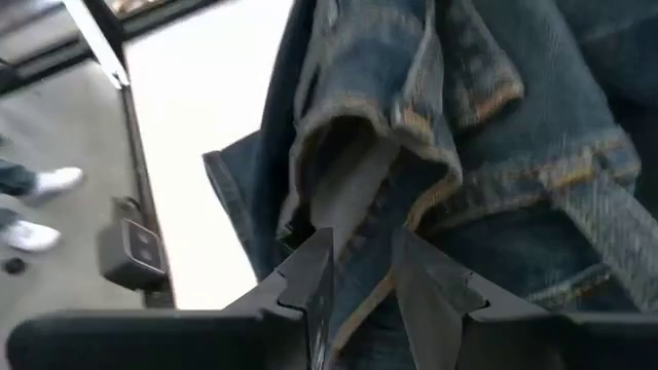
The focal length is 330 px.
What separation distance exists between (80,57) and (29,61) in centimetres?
9.1

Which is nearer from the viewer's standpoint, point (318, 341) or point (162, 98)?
point (318, 341)

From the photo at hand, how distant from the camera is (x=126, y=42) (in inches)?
21.32

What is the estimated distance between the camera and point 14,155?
1.81m

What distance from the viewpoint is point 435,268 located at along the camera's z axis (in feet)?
0.25

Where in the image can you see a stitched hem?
[354,206]

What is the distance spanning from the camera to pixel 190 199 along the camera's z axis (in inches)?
13.61

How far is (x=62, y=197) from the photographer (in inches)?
61.51

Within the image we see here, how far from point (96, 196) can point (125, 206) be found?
149.7 cm

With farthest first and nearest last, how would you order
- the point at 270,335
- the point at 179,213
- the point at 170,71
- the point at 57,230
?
the point at 57,230 > the point at 170,71 > the point at 179,213 > the point at 270,335

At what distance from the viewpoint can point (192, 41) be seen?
51.8 cm

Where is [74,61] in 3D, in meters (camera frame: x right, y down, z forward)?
(-0.415, -0.205, 0.528)

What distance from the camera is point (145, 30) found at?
1.792ft

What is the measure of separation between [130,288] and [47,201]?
5.748 feet

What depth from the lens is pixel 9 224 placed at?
1348mm

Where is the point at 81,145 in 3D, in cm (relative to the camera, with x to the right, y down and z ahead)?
(-134.4, -23.2, 176.1)

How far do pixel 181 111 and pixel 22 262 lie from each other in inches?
59.01

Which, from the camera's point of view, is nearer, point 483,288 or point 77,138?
point 483,288
